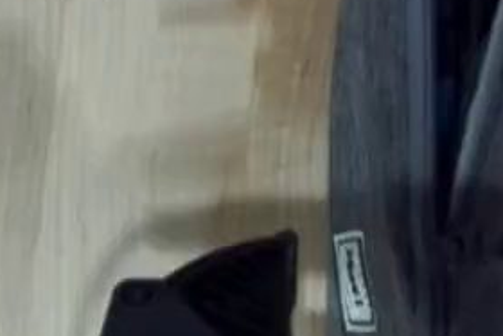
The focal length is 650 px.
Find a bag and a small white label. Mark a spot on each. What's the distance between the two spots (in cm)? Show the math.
Bag: at (450, 6), depth ≈ 19.1 cm
Small white label: at (349, 239), depth ≈ 21.7 cm
Offset across the image ≈ 7.4 cm
Depth offset = 21.7 - 19.1 = 2.6 cm
Straight-line distance = √(offset across the image² + depth offset²) = √(7.4² + 2.6²) = 7.8 cm
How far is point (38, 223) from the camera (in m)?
0.299
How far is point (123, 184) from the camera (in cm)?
29.9
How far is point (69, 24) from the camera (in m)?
0.308
